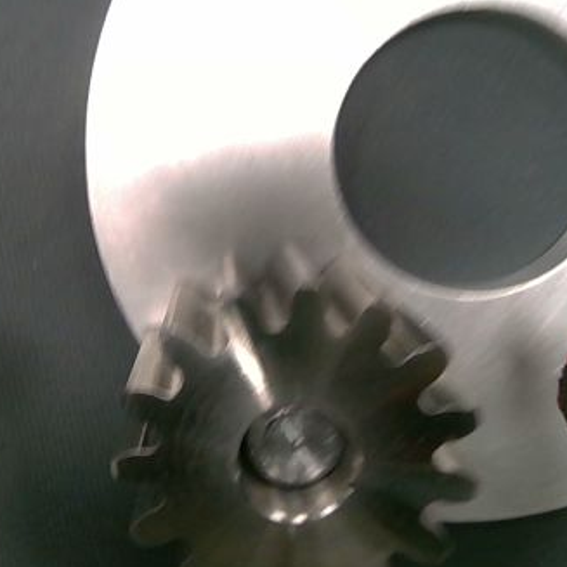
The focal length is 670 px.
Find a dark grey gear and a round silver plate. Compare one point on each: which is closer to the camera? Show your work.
Dark grey gear: at (352, 371), depth ≈ 9.0 cm
Round silver plate: at (214, 146), depth ≈ 11.8 cm
Comparison: 9.0 < 11.8
Closer: dark grey gear
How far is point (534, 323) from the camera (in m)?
0.122
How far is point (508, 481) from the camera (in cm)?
12.3
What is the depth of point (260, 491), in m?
0.093
